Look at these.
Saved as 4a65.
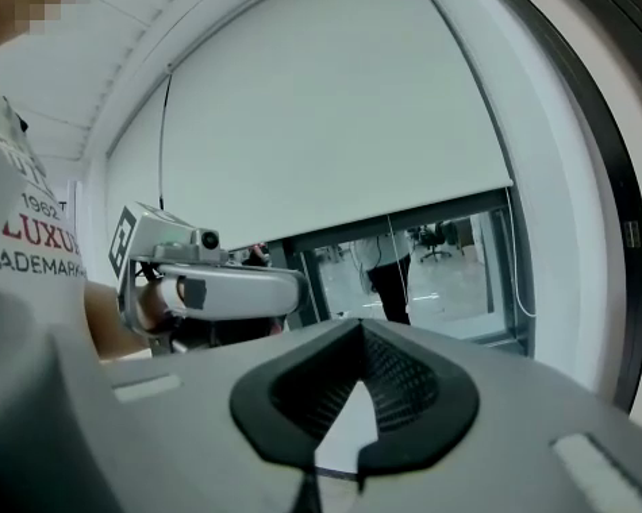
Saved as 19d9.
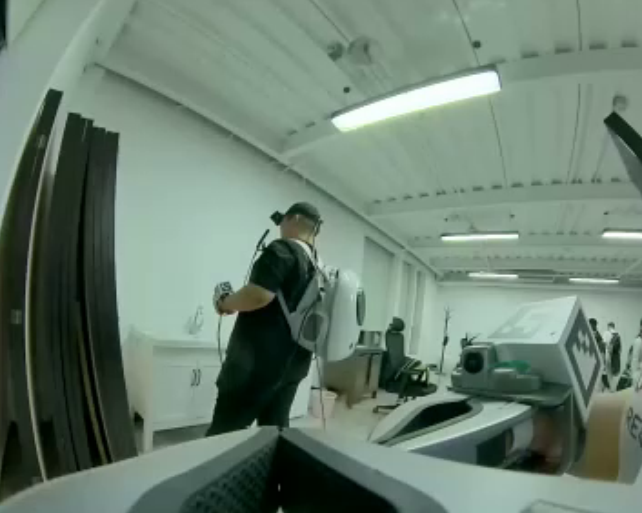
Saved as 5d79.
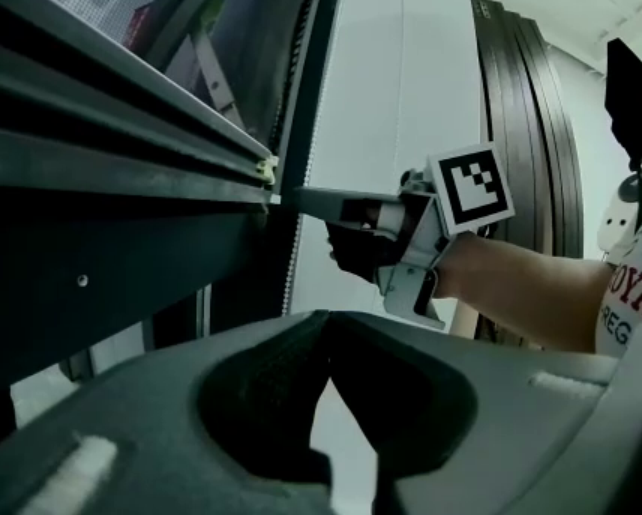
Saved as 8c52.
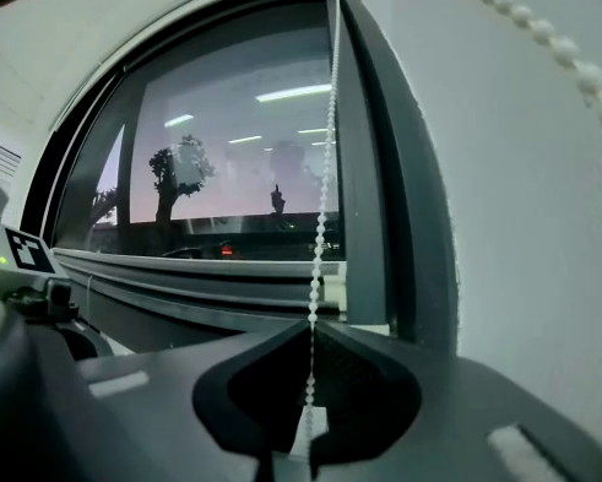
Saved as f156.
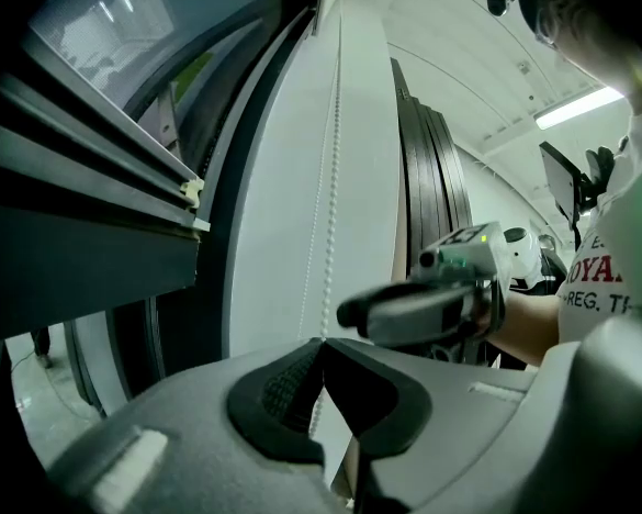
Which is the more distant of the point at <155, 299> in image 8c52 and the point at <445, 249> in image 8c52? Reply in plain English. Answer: That's the point at <155, 299> in image 8c52.
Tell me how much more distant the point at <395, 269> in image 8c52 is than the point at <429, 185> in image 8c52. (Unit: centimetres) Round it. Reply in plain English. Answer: Just about 2 centimetres.
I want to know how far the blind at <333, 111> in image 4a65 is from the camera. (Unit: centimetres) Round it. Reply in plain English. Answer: Around 60 centimetres.
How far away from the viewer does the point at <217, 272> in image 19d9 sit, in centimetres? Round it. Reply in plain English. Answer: Its depth is about 237 centimetres.
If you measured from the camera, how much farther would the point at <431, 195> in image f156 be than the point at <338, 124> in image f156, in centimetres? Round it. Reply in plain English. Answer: By about 20 centimetres.
